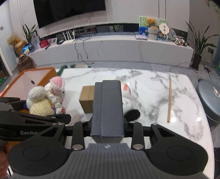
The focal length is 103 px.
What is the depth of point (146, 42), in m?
1.078
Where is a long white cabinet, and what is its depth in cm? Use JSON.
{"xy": [110, 49], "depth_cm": 125.0}
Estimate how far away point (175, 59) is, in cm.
112.3
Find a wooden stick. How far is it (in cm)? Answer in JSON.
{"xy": [169, 99], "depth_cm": 30.1}
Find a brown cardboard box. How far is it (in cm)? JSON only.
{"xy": [86, 99], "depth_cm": 26.2}
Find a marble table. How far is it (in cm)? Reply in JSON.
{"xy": [151, 85], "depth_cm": 36.2}
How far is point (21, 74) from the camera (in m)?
0.328
